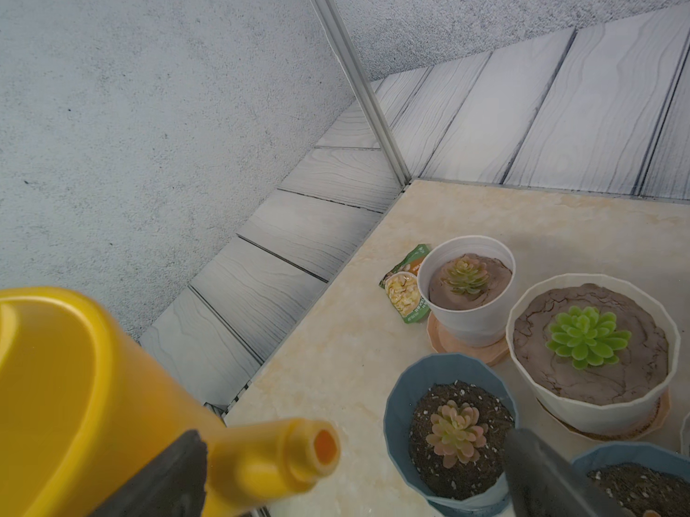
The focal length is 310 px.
I need to line up with the larger white pot at (594, 404). How far sideways?
[A] left: 0.213m [B] right: 0.213m
Answer:
[B]
In the left-right direction, how far is the small white pot at (467, 317) from the fingers?
[A] left: 0.139m [B] right: 0.139m
Answer:
[B]
If the hand keeps moving straight where it points, how far until the fingertips are level with the larger white pot at (594, 404)?
[A] 0.136m [B] 0.290m
Answer:
[A]
Along the viewing direction, how far away is the small white pot at (467, 317)?
[A] 0.402m [B] 0.788m [C] 1.544m
Answer:
[A]
